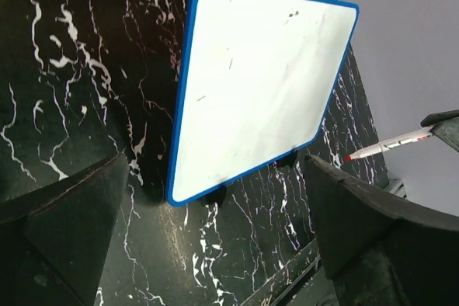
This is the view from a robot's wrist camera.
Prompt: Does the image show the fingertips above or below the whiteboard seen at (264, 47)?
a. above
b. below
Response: b.

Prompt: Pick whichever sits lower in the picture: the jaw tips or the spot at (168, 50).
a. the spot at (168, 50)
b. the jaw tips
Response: b.

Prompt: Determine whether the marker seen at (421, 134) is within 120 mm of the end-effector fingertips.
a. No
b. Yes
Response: a.

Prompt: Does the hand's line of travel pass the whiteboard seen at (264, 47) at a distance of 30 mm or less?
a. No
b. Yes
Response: a.

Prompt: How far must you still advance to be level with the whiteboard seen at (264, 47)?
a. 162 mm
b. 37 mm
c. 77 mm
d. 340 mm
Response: a.

